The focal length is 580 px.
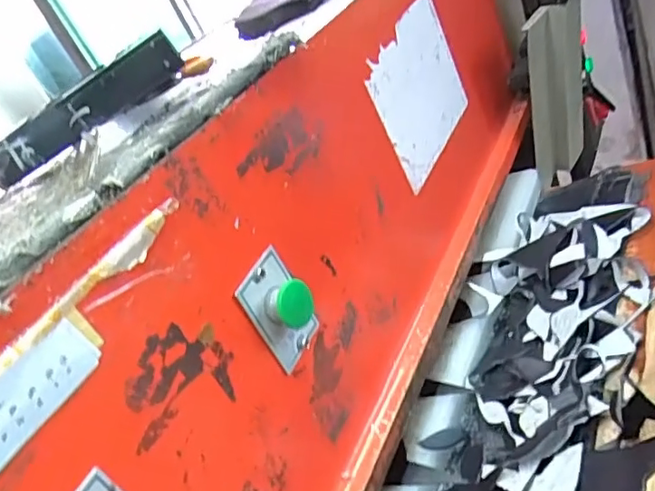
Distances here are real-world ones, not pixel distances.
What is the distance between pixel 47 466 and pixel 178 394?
0.093 metres

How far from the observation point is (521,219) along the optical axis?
834 mm

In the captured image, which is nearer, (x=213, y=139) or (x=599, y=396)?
(x=213, y=139)

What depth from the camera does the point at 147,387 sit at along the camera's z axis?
0.369 meters

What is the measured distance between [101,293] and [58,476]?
4.12 inches

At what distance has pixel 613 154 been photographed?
6.531 feet

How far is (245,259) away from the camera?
1.496ft

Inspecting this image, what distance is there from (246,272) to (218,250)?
0.107ft

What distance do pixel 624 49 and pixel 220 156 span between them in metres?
1.781

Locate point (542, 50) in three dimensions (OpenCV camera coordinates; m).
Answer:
(0.340, -0.308, 0.927)

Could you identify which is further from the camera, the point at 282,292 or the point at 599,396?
the point at 599,396

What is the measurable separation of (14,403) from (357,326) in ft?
1.085

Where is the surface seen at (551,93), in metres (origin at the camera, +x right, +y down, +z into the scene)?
(0.393, -0.266, 1.026)

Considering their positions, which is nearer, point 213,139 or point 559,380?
point 213,139

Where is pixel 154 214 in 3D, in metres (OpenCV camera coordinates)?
(-0.114, -0.020, 0.383)

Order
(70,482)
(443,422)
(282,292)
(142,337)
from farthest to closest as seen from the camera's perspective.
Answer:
(443,422)
(282,292)
(142,337)
(70,482)

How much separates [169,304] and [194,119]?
137 mm

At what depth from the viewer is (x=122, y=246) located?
0.363 metres

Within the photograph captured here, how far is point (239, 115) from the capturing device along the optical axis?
1.502 ft

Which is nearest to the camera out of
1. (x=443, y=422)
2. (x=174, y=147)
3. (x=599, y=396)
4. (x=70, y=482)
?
(x=70, y=482)

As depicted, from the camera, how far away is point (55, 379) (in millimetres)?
320

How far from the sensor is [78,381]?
330 millimetres

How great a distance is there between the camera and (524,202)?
2.915 ft
